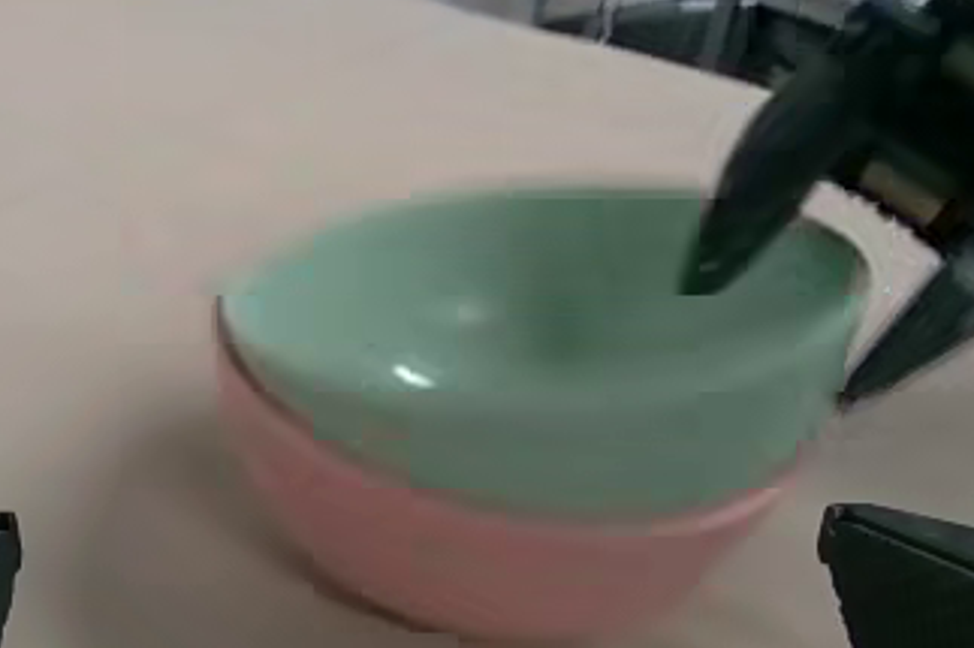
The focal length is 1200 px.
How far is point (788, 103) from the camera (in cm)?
26.8
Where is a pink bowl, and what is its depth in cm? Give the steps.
Location: (471, 574)
Endpoints: (239, 452), (699, 577)
Apparent size = √((699 − 239)² + (577 − 452)²) = 477 px
Physical size ≈ 9.8 cm
Depth = focal length × physical size / apparent size = 1200 × 9.8 / 477 = 24.7 cm
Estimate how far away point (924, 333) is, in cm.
26.3
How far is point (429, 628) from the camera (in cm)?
26.3
